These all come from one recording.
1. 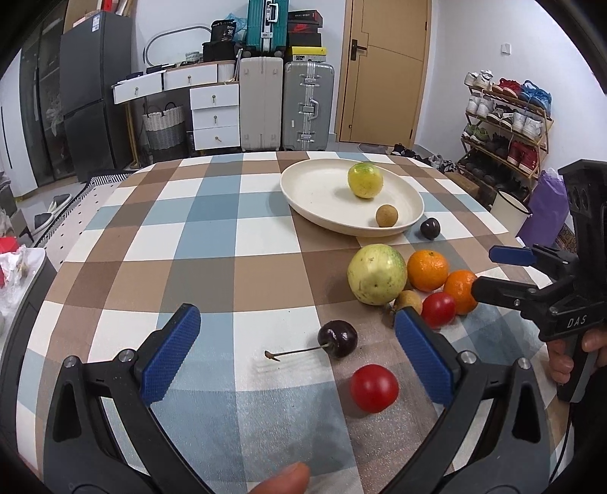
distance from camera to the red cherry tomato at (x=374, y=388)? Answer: 10.9 centimeters
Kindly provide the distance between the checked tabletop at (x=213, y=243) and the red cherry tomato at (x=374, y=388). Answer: 20.3 centimeters
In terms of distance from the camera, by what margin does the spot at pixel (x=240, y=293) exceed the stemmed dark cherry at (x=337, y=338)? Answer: 5.1 centimeters
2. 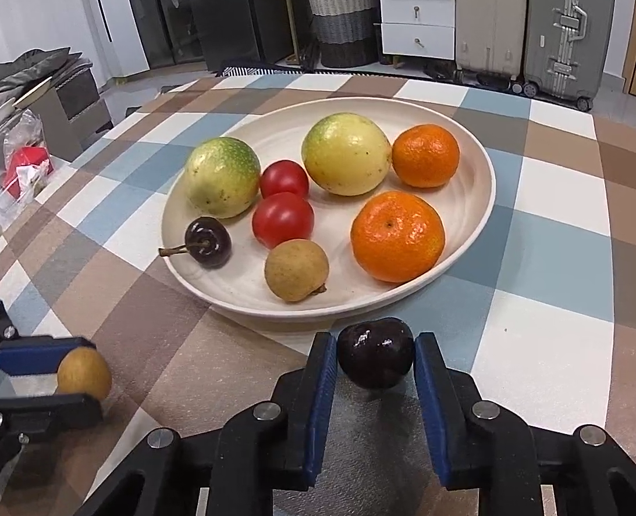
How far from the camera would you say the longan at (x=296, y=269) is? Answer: 15.2 centimeters
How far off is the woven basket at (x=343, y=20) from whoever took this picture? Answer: 146.2 centimeters
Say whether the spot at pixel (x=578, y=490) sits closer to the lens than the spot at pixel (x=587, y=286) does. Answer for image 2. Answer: yes
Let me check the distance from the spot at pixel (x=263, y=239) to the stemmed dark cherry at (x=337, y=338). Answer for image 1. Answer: 14.0 centimeters
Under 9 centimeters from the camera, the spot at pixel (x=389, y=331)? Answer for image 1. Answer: no
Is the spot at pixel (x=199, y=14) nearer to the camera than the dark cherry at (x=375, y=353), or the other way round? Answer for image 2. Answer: the dark cherry at (x=375, y=353)
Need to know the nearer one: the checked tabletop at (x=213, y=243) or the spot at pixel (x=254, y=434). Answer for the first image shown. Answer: the spot at pixel (x=254, y=434)
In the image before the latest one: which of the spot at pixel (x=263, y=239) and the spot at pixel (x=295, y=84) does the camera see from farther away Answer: the spot at pixel (x=295, y=84)
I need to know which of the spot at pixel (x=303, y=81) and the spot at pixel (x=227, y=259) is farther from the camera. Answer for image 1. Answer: the spot at pixel (x=303, y=81)
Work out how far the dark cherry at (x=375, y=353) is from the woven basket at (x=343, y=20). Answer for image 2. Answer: 179.6 centimeters
